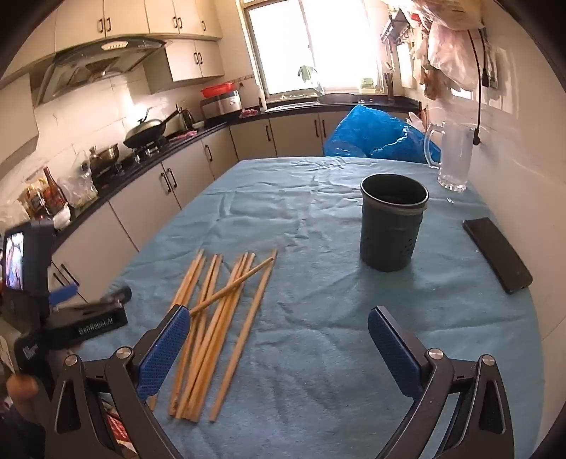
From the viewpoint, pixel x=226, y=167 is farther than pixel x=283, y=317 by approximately 1428 mm.
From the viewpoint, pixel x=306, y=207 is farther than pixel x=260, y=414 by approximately 237 mm.
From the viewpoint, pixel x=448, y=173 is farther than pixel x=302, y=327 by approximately 152 mm.
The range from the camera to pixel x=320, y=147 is 1431 mm.
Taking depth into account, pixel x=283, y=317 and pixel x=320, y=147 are 1465 mm apart.
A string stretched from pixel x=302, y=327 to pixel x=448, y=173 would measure 464 mm.
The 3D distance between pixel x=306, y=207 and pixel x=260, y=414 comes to 324 mm.
